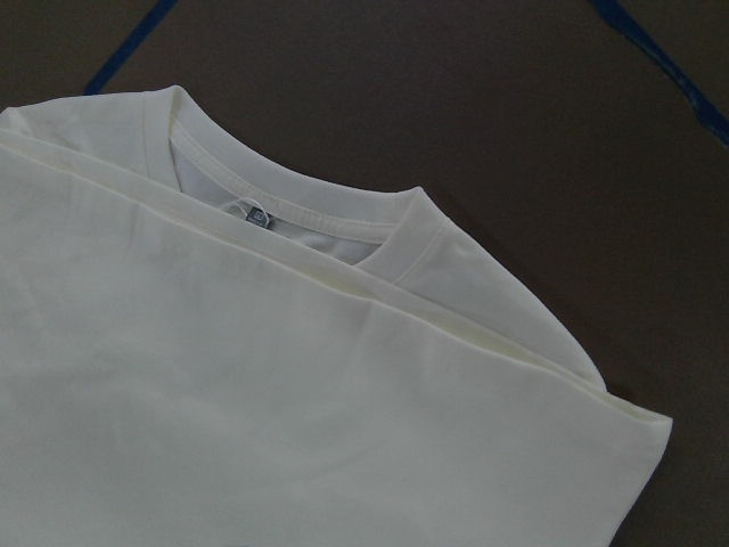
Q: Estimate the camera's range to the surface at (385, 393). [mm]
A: 291 millimeters
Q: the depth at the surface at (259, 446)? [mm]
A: 312 millimeters
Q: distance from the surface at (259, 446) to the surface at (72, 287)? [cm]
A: 15.6 centimeters
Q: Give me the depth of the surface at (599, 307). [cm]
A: 26.5 centimeters
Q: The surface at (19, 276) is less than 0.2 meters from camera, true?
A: no
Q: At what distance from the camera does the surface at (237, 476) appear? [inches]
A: 12.4 inches
